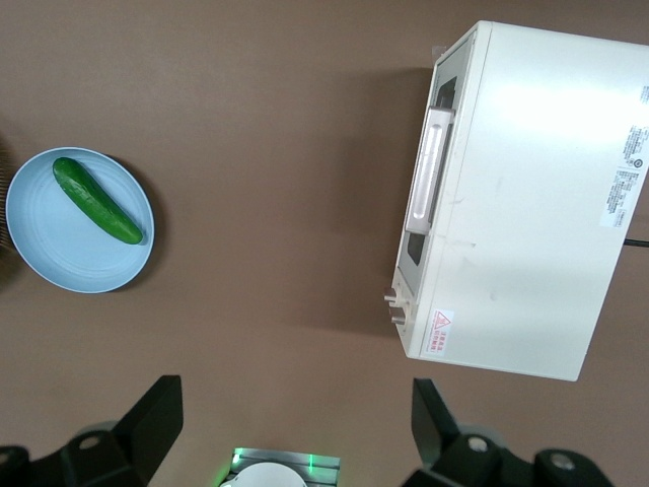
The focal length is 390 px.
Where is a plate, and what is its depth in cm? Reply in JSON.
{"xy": [62, 244], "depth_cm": 62.1}
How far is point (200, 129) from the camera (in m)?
0.585
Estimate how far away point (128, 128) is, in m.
0.585
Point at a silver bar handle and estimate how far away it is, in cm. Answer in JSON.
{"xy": [438, 117], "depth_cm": 40.0}
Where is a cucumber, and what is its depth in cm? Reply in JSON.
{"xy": [73, 178], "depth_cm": 56.5}
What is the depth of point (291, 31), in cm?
55.4
